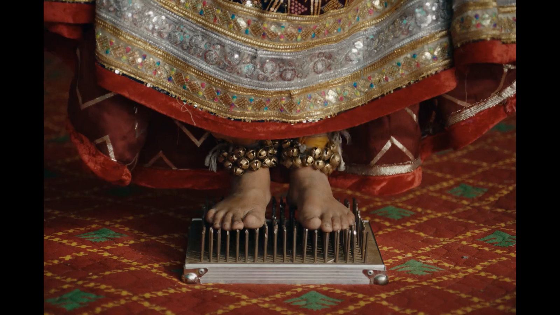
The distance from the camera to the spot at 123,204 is 68.9 in.
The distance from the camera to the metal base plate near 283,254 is 57.0 in.
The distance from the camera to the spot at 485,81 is 60.3 in.
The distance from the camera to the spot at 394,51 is 58.2 in.
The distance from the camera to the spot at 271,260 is 57.2 in.
